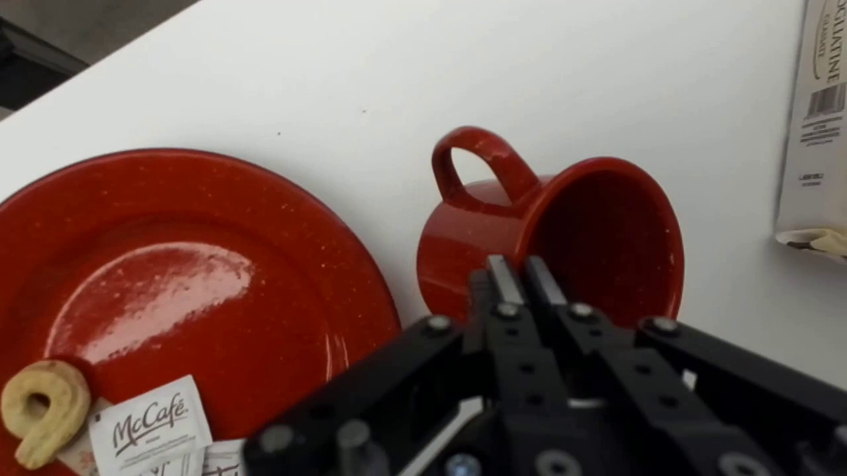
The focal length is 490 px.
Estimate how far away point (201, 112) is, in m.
0.281
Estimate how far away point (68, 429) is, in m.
0.268
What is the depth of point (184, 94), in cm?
27.9
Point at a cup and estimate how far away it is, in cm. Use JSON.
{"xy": [463, 231], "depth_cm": 20.7}
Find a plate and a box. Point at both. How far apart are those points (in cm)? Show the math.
Plate: pixel (219, 283), depth ≈ 28.3 cm
Box: pixel (817, 145), depth ≈ 29.5 cm
Offset across the image ≈ 36.7 cm
Depth offset = 29.5 - 28.3 = 1.2 cm
Total distance = √(offset across the image² + depth offset²) = √(36.7² + 1.2²) = 36.7 cm
